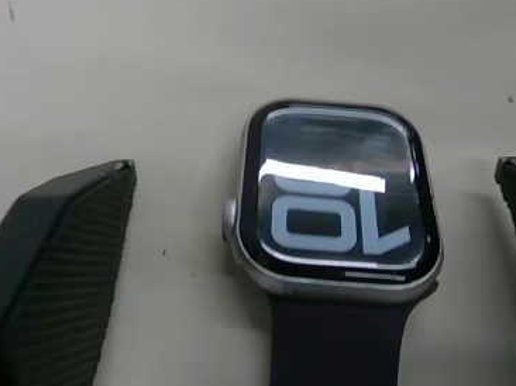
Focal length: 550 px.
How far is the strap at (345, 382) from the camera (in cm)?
8.7
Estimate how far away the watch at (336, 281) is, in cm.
9.4
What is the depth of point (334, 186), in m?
0.100
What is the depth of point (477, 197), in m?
0.112
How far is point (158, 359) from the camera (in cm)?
9.1
